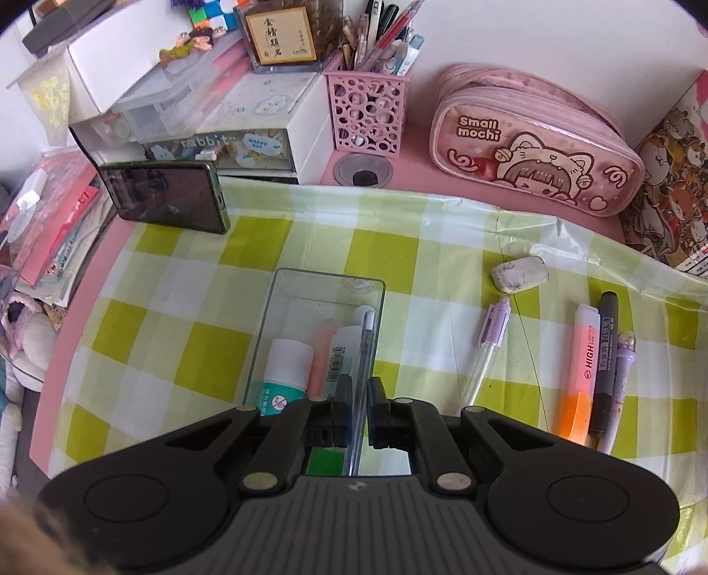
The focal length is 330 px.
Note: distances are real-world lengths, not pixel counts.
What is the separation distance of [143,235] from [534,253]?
0.381 m

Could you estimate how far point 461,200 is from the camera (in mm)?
249

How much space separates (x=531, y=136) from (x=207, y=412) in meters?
0.334

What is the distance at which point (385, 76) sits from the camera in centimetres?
22.2

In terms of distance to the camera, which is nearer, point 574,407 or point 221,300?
point 574,407

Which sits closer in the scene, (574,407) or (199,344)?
(574,407)

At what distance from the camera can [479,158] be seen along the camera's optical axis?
260mm

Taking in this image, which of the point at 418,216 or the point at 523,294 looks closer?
the point at 523,294

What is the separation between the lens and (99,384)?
8.76 inches

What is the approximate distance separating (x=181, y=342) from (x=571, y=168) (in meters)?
0.368

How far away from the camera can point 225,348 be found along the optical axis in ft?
0.771

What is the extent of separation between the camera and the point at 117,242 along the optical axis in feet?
0.939

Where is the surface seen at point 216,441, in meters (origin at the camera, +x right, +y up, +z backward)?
(-0.033, -0.031, -0.068)

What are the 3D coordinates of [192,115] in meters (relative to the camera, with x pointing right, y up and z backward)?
(-0.124, 0.145, -0.196)

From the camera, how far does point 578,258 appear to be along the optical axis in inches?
9.96

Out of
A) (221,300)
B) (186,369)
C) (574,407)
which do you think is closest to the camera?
(574,407)

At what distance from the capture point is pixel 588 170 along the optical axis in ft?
0.745

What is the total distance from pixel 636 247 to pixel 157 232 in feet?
1.630

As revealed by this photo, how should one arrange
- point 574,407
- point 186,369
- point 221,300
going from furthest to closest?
point 221,300 > point 186,369 > point 574,407

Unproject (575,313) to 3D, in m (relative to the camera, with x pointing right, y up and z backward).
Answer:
(0.182, -0.005, -0.230)

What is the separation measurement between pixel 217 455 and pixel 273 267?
21.4 cm

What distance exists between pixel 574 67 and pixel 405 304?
0.295 meters

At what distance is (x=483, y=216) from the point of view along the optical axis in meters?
0.256
